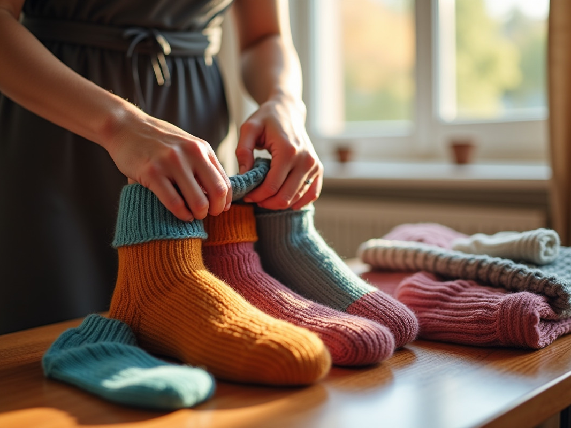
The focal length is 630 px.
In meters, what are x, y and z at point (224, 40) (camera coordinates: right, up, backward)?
(-0.22, 0.64, -2.31)

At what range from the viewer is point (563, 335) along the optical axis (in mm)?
723

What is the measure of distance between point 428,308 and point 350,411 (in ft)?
0.93

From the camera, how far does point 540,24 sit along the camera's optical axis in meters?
1.82

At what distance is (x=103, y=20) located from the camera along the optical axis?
95 centimetres

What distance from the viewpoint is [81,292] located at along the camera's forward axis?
0.93 metres

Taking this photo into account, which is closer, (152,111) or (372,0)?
(152,111)

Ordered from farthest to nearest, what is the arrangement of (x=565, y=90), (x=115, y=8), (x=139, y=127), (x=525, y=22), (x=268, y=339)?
1. (x=525, y=22)
2. (x=565, y=90)
3. (x=115, y=8)
4. (x=139, y=127)
5. (x=268, y=339)

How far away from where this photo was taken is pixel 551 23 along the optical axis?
1397 millimetres

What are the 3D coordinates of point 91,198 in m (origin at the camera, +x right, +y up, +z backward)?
(-0.30, 0.02, -0.96)

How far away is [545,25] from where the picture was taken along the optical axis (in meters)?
1.79

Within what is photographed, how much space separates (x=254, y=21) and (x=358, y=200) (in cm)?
98

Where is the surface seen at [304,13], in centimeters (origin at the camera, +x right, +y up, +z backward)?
(7, 76, -236)

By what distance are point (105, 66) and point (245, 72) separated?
24 cm

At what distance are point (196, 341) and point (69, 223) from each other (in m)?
0.43

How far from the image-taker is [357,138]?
227cm

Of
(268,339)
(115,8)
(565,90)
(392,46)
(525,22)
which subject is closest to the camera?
(268,339)

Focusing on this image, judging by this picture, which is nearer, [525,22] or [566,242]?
[566,242]

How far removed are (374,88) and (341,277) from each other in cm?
167

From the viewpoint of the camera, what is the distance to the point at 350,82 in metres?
2.36

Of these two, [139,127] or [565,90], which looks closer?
[139,127]

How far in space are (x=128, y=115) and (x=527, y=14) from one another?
1531mm

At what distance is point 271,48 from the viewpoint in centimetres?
103
